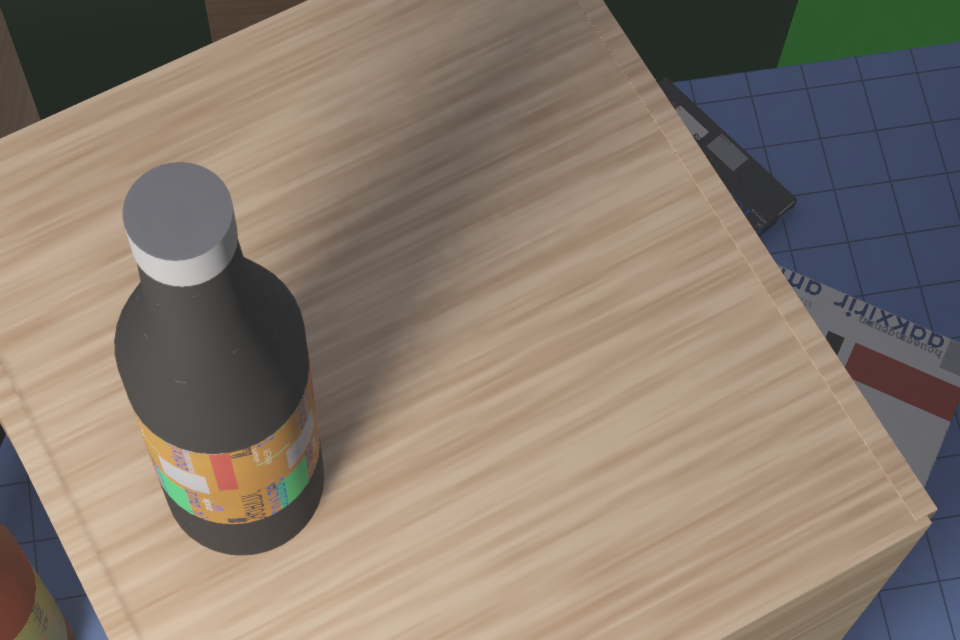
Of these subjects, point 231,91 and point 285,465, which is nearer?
point 285,465

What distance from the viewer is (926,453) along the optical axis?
4.166ft

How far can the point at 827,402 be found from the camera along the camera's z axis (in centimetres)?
79.0

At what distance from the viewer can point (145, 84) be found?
836mm

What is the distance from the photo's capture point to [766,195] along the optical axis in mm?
1397

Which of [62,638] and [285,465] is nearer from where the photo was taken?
[285,465]

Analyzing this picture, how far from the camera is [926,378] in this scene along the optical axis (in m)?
1.289

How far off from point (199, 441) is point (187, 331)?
58 mm

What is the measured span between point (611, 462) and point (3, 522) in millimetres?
640

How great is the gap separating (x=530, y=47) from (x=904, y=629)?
1.958ft

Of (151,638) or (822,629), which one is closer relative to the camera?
(151,638)

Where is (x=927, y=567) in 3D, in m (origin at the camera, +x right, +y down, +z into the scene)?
(0.286, 0.158, 1.311)

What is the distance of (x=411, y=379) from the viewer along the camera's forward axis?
0.789 meters

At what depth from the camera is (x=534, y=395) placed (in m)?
0.788

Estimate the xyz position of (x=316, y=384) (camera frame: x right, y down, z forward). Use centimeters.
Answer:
(-6.3, 2.5, 78.7)

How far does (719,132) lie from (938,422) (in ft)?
0.871

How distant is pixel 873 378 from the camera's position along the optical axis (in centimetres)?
128.8
